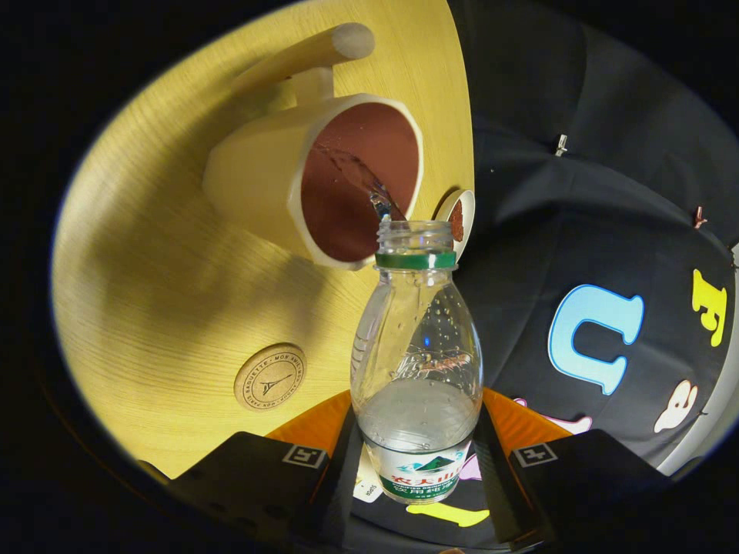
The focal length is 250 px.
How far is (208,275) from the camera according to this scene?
0.152 meters

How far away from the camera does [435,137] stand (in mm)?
353

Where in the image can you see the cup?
(324, 180)

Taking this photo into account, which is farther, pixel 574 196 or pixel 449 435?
pixel 574 196

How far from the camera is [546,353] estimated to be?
492 mm

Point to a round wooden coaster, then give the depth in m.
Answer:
(270,376), 0.232 m

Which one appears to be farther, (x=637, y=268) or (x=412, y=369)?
(x=637, y=268)

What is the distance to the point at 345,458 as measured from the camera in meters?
0.072

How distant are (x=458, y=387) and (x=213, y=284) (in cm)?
17.1

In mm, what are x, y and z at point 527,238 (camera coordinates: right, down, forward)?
(463, -141, 637)

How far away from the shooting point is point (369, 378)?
0.316 feet

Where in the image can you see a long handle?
[308, 54]

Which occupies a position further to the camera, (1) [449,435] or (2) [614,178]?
(2) [614,178]

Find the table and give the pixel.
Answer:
(154, 269)

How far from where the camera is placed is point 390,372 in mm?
92

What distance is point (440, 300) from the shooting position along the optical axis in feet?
0.308

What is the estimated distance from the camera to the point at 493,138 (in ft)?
2.429

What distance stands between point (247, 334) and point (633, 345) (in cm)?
86.0

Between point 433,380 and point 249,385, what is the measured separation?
202mm

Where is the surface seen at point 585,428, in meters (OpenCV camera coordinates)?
(0.548, 0.478, 0.360)

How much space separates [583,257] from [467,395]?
744 mm
